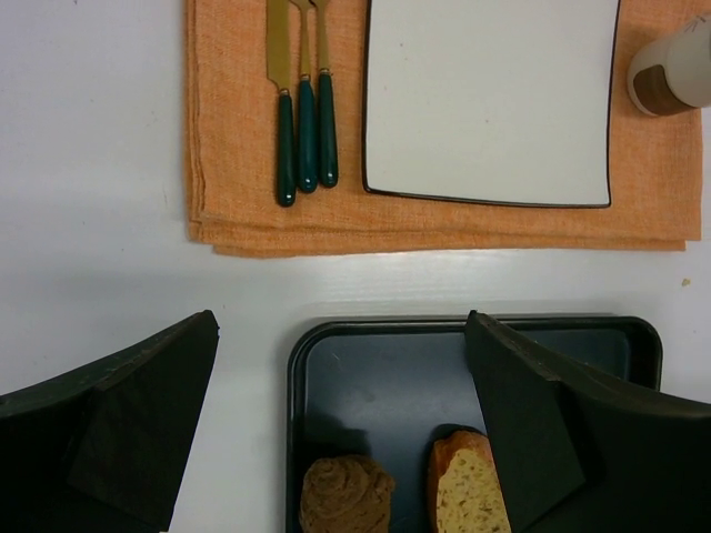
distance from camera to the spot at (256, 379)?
0.345 m
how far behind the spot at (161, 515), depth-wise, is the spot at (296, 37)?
0.215 m
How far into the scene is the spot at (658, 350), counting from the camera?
0.398 m
